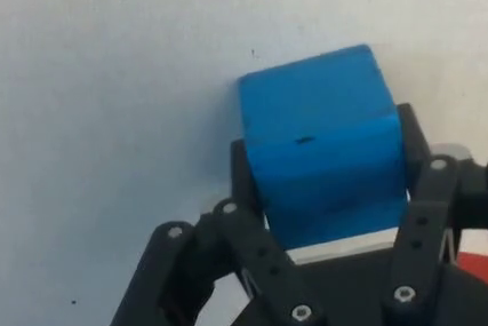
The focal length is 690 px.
the blue block grip opening - 4.8 centimetres
